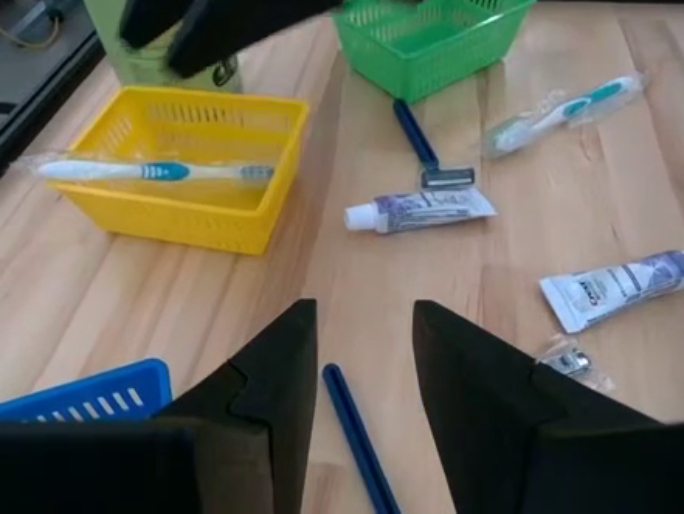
### Is the left half of the image free of the white mini tube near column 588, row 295?
A: no
B: yes
B: yes

### Would you be wrong to say the white mini tube is in neither the centre nor the left of the picture?
A: no
B: yes
A: no

